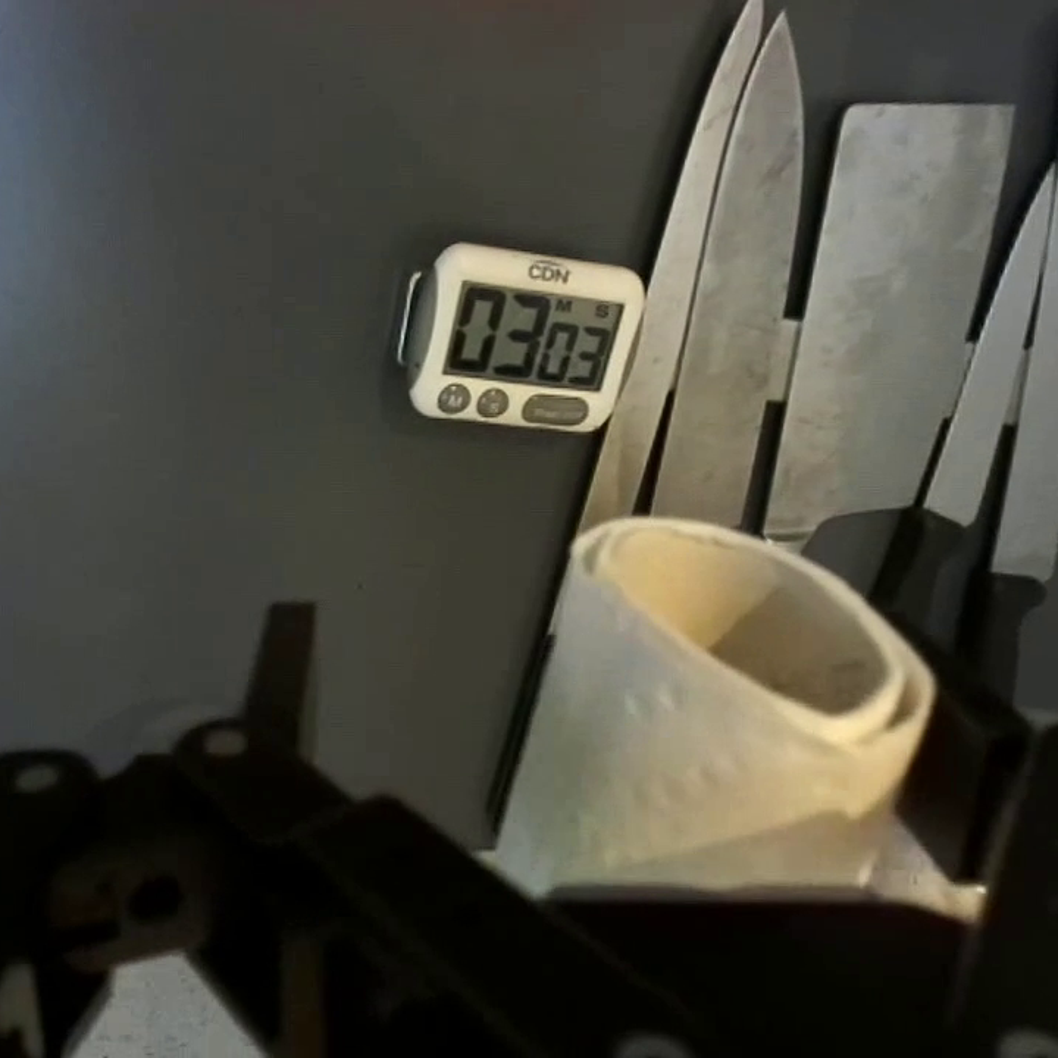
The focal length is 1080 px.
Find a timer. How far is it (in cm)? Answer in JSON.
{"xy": [526, 338], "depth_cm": 38.4}
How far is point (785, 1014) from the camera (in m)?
0.083
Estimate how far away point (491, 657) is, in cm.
47.0
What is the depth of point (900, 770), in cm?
13.6
